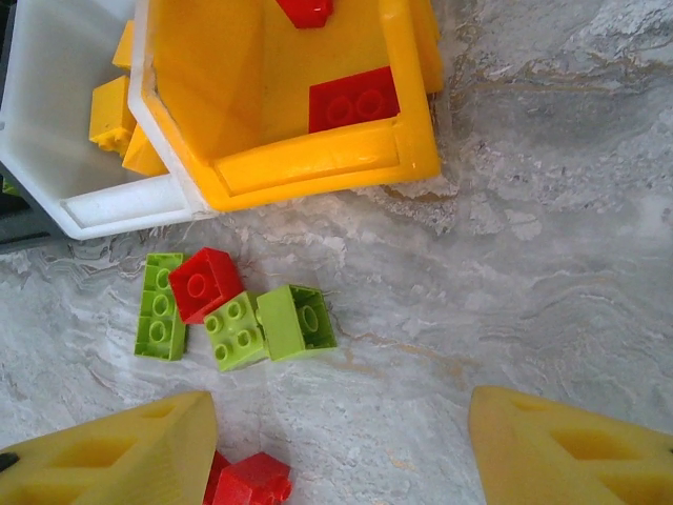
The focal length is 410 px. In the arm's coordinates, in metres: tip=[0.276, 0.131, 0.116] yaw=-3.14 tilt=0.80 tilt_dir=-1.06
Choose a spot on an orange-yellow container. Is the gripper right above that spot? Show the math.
Orange-yellow container: pixel (317, 158)
Spot straight below the gripper: (445, 379)
Gap right in the image ≈ -0.040 m
Gap up in the image ≈ 0.097 m
Image right, in the arm's axes = (cos(yaw), sin(yaw)) = (cos(-3.14), sin(-3.14)) = (-1.000, -0.002)
Image up, in the arm's axes = (-sin(yaw), cos(yaw)) = (0.002, -1.000)
Move = gap right · image right + gap up · image up = -0.040 · (-1.000, -0.002) + 0.097 · (0.002, -1.000) = (0.040, -0.097) m
Goal = tip + move = (0.276, 0.131) + (0.040, -0.097) = (0.316, 0.034) m
Distance to move = √(0.040² + (-0.097)²) = 0.105 m
Lined up (within 0.02 m)? 0.105 ≥ 0.02, so no
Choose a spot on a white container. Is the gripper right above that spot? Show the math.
White container: pixel (63, 158)
Spot straight below the gripper: (445, 379)
Gap right in the image ≈ -0.217 m
Gap up in the image ≈ 0.134 m
Image right, in the arm's axes = (cos(yaw), sin(yaw)) = (cos(-3.14), sin(-3.14)) = (-1.000, -0.002)
Image up, in the arm's axes = (-sin(yaw), cos(yaw)) = (0.002, -1.000)
Move = gap right · image right + gap up · image up = -0.217 · (-1.000, -0.002) + 0.134 · (0.002, -1.000) = (0.217, -0.134) m
Goal = tip + move = (0.276, 0.131) + (0.217, -0.134) = (0.493, -0.003) m
Distance to move = √(0.217² + (-0.134)²) = 0.255 m
Lined up (within 0.02 m)? 0.255 ≥ 0.02, so no
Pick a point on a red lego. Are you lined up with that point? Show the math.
Red lego: pixel (205, 282)
Spot straight below the gripper: (445, 379)
Gap right in the image ≈ -0.119 m
Gap up in the image ≈ 0.050 m
Image right, in the arm's axes = (cos(yaw), sin(yaw)) = (cos(-3.14), sin(-3.14)) = (-1.000, -0.002)
Image up, in the arm's axes = (-sin(yaw), cos(yaw)) = (0.002, -1.000)
Move = gap right · image right + gap up · image up = -0.119 · (-1.000, -0.002) + 0.050 · (0.002, -1.000) = (0.119, -0.050) m
Goal = tip + move = (0.276, 0.131) + (0.119, -0.050) = (0.395, 0.081) m
Distance to move = √(0.119² + (-0.050)²) = 0.129 m
Lined up (within 0.02 m)? 0.129 ≥ 0.02, so no
